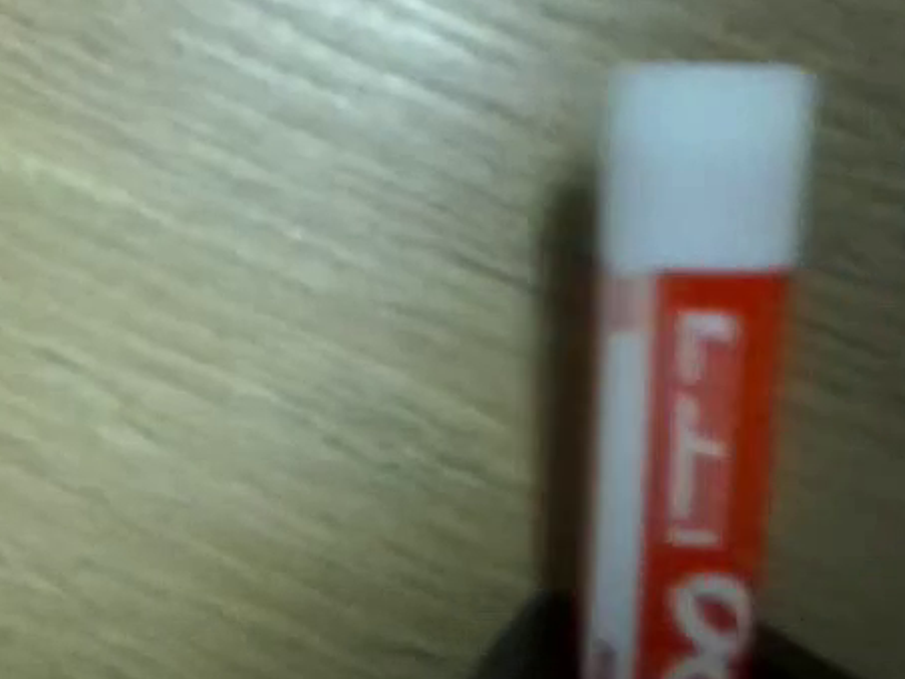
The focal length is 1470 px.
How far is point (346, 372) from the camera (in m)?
0.164
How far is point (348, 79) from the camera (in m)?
0.159
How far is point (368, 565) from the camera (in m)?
0.167
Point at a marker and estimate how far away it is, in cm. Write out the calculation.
Location: (707, 121)
Opposite edges: (589, 510), (765, 529)
Size in pixels = sqrt((765 - 589)^2 + (529 - 510)^2) = 177 px
Actual size ≈ 1.7 cm
Depth = focal length * actual size / size in pixels = 1470 * 1.7 / 177 = 14.1 cm
